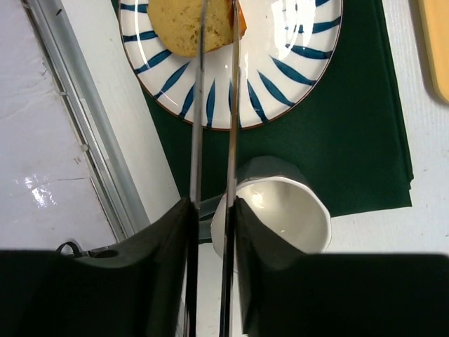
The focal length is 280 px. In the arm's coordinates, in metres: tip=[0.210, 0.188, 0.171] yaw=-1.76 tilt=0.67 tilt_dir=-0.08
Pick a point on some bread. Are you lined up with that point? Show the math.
Bread: pixel (179, 24)
Going straight down, the gripper lands at: (230, 159)
Error right in the image ≈ -0.045 m
Error up in the image ≈ 0.122 m
Image right, in the arm's axes = (cos(yaw), sin(yaw)) = (cos(-1.76), sin(-1.76)) = (-0.188, -0.982)
Image up, in the arm's axes = (-sin(yaw), cos(yaw)) = (0.982, -0.188)
Move = error right × image right + error up × image up = -0.045 × (-0.188, -0.982) + 0.122 × (0.982, -0.188) = (0.128, 0.021) m
Goal = tip + move = (0.210, 0.188) + (0.128, 0.021) = (0.338, 0.209) m
Distance to move = √(0.128² + 0.021²) = 0.130 m
Lined up (within 0.02 m)? 0.130 ≥ 0.02, so no
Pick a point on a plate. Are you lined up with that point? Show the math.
Plate: pixel (295, 63)
Going straight down, the gripper lands at: (230, 159)
Error right in the image ≈ 0.060 m
Error up in the image ≈ 0.093 m
Image right, in the arm's axes = (cos(yaw), sin(yaw)) = (cos(-1.76), sin(-1.76)) = (-0.188, -0.982)
Image up, in the arm's axes = (-sin(yaw), cos(yaw)) = (0.982, -0.188)
Move = error right × image right + error up × image up = 0.060 × (-0.188, -0.982) + 0.093 × (0.982, -0.188) = (0.080, -0.076) m
Goal = tip + move = (0.210, 0.188) + (0.080, -0.076) = (0.290, 0.112) m
Distance to move = √(0.080² + (-0.076)²) = 0.110 m
Lined up (within 0.02 m)? 0.110 ≥ 0.02, so no
